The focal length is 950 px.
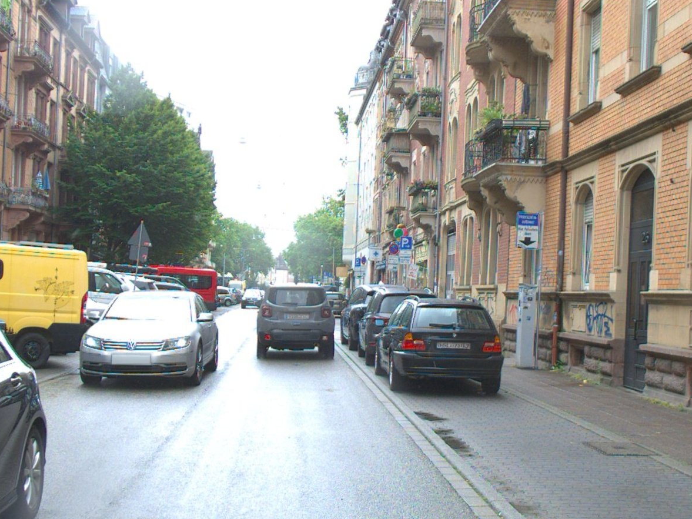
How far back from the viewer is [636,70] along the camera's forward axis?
16.6 metres

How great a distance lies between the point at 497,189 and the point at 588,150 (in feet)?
15.8

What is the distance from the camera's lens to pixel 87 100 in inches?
2602

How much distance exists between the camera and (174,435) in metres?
9.81

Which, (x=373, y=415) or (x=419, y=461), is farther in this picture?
(x=373, y=415)

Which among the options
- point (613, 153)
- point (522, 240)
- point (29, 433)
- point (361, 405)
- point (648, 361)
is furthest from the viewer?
point (522, 240)

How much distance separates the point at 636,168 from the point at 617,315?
2.44 m

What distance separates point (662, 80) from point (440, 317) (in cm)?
508

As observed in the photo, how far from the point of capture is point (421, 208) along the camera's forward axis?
37.5m

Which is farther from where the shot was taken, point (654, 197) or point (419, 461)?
point (654, 197)

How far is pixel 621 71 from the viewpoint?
17.1 meters

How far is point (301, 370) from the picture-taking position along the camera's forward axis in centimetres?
1798

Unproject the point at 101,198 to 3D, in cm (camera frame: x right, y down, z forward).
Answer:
(-1355, -320, 5239)

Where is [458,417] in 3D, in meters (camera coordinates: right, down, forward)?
(1.39, 1.86, 11.72)

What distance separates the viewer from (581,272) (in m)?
19.4

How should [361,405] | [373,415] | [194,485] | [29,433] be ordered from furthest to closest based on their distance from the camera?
1. [361,405]
2. [373,415]
3. [194,485]
4. [29,433]

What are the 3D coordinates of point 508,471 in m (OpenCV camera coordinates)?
(1.41, 1.74, 8.19)

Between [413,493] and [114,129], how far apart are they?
50177 millimetres

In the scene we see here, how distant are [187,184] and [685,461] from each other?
47248 millimetres

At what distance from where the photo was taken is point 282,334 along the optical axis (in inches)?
818

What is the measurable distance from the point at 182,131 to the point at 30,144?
938cm

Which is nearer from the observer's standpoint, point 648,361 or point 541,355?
point 648,361

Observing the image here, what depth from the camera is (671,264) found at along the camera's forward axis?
14506 millimetres
